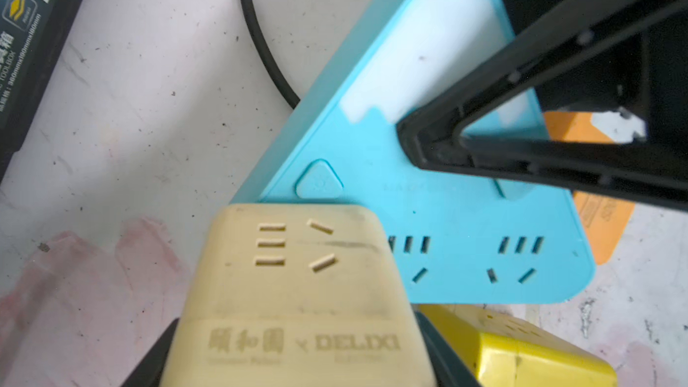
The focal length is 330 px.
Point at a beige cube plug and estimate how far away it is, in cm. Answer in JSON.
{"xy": [298, 365], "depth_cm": 6.4}
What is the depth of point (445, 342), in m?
0.080
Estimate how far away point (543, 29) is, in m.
0.080
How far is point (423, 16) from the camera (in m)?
0.091
